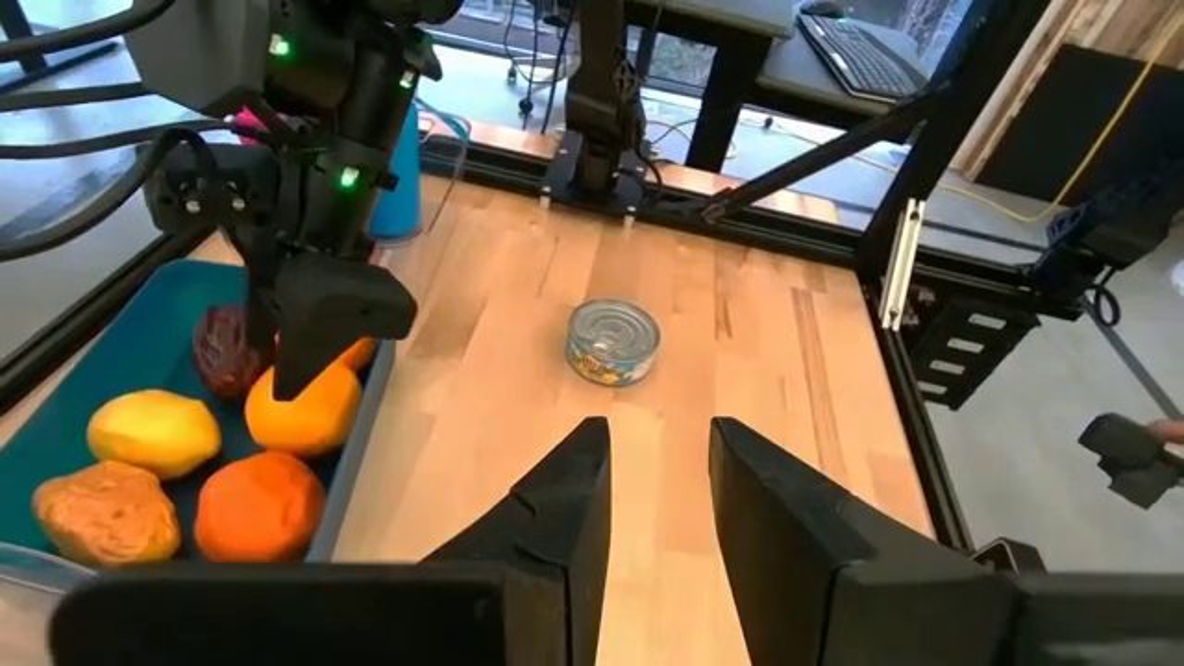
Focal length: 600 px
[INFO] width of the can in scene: 82mm
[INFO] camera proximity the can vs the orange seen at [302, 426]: the orange
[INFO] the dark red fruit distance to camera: 457mm
